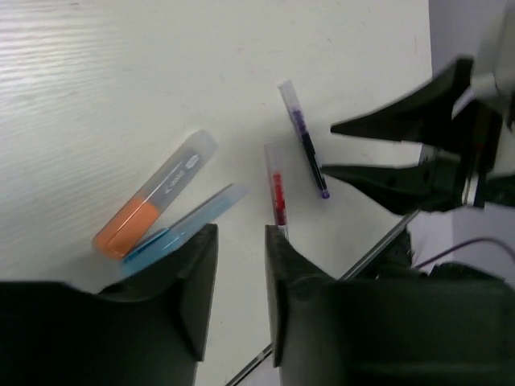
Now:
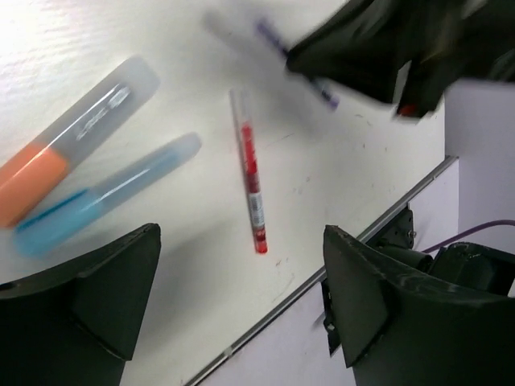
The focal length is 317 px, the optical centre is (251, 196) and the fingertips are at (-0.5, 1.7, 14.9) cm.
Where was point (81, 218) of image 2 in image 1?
[165, 252]
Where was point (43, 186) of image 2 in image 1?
[141, 229]
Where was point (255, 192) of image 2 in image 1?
[283, 224]
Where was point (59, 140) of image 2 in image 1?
[154, 194]
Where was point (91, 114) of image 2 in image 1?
[174, 174]
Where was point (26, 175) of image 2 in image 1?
[134, 220]
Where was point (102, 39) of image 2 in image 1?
[178, 120]
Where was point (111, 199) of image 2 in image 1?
[185, 236]
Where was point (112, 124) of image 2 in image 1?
[186, 180]
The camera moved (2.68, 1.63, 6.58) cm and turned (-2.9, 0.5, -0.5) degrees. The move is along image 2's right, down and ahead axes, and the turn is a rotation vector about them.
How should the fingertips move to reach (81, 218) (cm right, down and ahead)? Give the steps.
Match in image 1: (165, 252)
Lens distortion: small
Corrected for the turn = (165, 252) rotated by (2.9, -0.5, 0.5) degrees = (162, 235)
Parallax in x = 162 - 81 = 81 px
Pixels from centre = 162 - 251 = -89 px
Depth = (focal length * move right - pixels from centre * move ahead) / parallax = (317 * 2.68 - (-89) * 6.58) / 81 = (849.56 - (-585.62)) / 81 = 1435.18 / 81 = 17.7 cm
Right of the camera = (x - centre x) * depth / focal length = (81 - 251) * 17.7 / 317 = -9.5 cm
Down from the camera = (y - centre y) * depth / focal length = (218 - 196) * 17.7 / 317 = 1.2 cm
Offset = (right, down, depth) - fingertips = (-9.5, 1.2, 17.7) - (-0.5, 1.7, 14.9) = (-9.0, -0.5, 2.8) cm
Between the fingers? no
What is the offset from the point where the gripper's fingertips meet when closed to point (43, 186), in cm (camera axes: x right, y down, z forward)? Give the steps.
Match in image 1: (141, 229)
Lens distortion: small
Corrected for the turn = (141, 229) rotated by (2.9, -0.5, 0.5) degrees = (138, 212)
Parallax in x = 138 - 43 = 95 px
Pixels from centre = 138 - 251 = -113 px
Depth = (focal length * move right - pixels from centre * move ahead) / parallax = (317 * 2.68 - (-113) * 6.58) / 95 = (849.56 - (-743.54)) / 95 = 1593.1 / 95 = 16.8 cm
Right of the camera = (x - centre x) * depth / focal length = (43 - 251) * 16.8 / 317 = -11.0 cm
Down from the camera = (y - centre y) * depth / focal length = (186 - 196) * 16.8 / 317 = -0.5 cm
Offset = (right, down, depth) - fingertips = (-11.0, -0.5, 16.8) - (-0.5, 1.7, 14.9) = (-10.5, -2.2, 1.9) cm
Between the fingers? no
